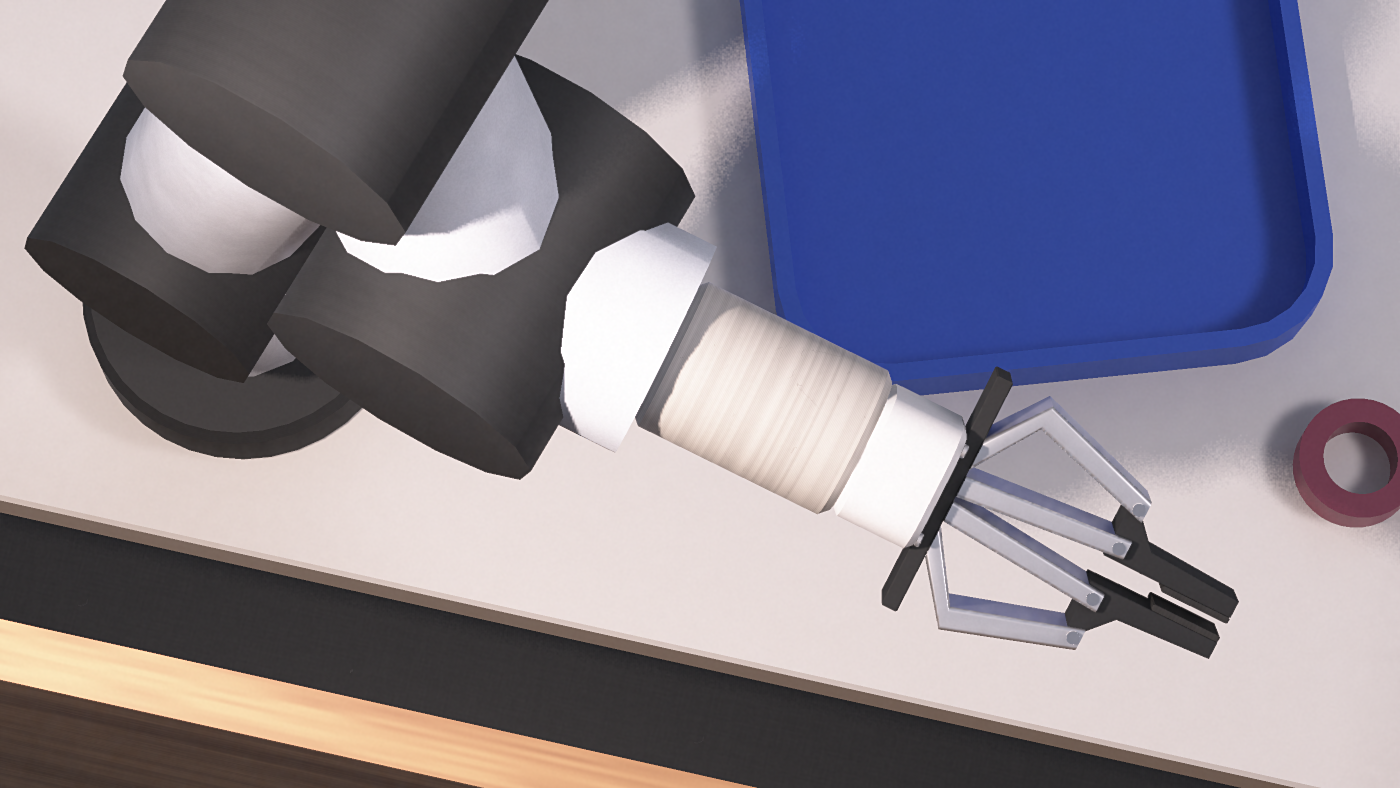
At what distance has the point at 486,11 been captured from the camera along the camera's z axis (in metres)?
1.327

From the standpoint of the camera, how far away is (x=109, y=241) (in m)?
1.637

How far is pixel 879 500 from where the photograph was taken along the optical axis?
1.441 metres

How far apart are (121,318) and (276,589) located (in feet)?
2.587

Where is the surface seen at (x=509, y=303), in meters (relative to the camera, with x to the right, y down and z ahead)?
(-0.063, -0.030, 1.409)

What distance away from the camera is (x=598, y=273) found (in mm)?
1424

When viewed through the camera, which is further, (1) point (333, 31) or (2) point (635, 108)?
(2) point (635, 108)

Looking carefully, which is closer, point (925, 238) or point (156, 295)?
point (156, 295)

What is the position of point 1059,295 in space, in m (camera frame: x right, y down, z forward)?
(0.157, -0.043, 1.863)

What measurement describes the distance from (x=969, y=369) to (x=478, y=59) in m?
0.538

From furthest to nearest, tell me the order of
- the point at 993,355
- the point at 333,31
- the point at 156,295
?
1. the point at 993,355
2. the point at 156,295
3. the point at 333,31

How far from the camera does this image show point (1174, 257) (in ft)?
6.129

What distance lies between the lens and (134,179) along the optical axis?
161.6 cm

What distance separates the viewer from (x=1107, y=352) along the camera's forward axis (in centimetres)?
182.9

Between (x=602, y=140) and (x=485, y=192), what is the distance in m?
0.059

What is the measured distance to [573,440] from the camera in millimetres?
1846

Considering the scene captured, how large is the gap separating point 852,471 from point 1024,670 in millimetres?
402

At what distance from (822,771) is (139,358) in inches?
29.79

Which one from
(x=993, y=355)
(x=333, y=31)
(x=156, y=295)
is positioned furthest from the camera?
(x=993, y=355)

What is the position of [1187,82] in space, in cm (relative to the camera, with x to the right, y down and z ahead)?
(21.6, -13.8, 188.9)

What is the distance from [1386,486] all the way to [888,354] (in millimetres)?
221

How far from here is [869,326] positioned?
1.858 metres

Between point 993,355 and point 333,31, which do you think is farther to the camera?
point 993,355
